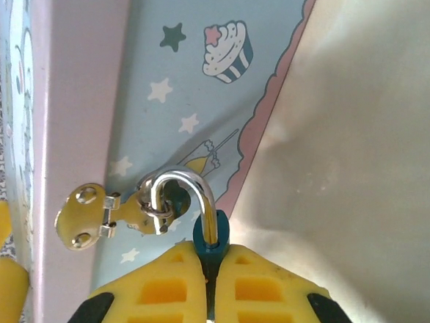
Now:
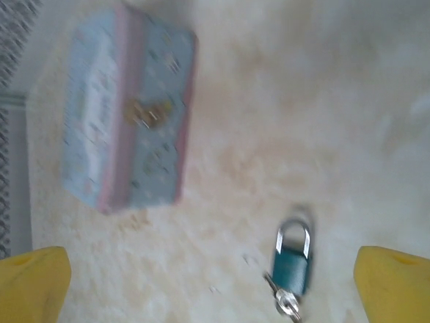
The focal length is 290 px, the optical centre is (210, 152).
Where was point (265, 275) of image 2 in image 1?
out of view
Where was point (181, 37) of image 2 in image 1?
out of view
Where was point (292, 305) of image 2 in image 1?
out of view
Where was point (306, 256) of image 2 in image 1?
out of view
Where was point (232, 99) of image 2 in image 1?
out of view
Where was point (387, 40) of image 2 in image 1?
out of view
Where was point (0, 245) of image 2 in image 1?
hidden
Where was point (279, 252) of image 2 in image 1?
out of view
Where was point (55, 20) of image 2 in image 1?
out of view
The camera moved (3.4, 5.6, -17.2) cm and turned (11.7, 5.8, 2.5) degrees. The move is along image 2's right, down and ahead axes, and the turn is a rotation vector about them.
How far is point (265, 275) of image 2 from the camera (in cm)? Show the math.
Match in image 1: out of view, so can't triangulate
Depth ≈ 20.8 cm
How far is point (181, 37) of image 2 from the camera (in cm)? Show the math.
Match in image 1: out of view, so can't triangulate
Depth ≈ 26.0 cm
